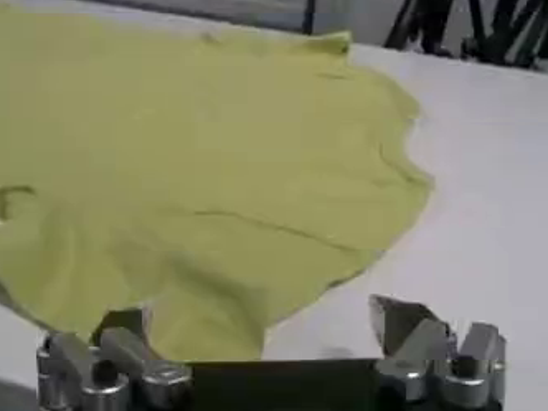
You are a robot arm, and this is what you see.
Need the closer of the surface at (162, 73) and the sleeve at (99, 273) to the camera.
the sleeve at (99, 273)
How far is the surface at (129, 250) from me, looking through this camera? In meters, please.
0.282 m
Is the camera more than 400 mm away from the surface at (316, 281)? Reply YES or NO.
NO
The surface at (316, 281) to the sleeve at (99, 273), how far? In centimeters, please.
10.7 cm
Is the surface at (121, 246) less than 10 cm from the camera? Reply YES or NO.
NO
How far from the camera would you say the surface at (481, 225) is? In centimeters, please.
34.8 cm
